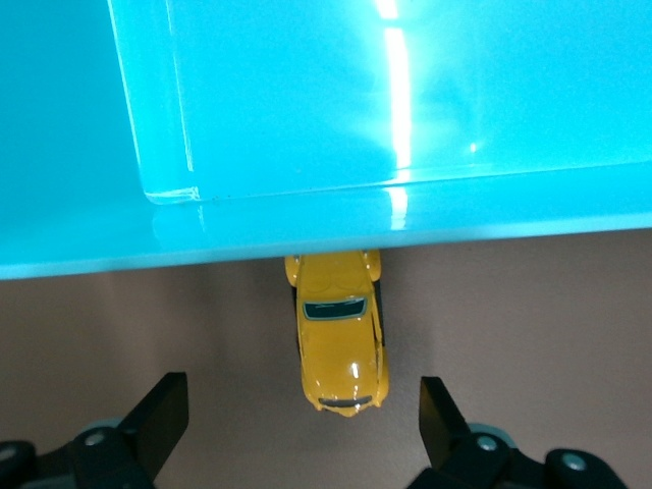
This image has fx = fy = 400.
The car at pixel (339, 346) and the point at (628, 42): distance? 20.0 cm.
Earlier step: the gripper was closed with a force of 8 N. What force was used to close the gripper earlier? It was 8 N.
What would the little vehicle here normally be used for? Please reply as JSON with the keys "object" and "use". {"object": "toy car", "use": "playing with or displaying as a collectible"}
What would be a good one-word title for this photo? Peekaboo
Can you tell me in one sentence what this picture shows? A yellow toy car sits on a grey-brown surface, partly hidden by a glossy bright blue object, with two black gripper fingers at the bottom of the view.
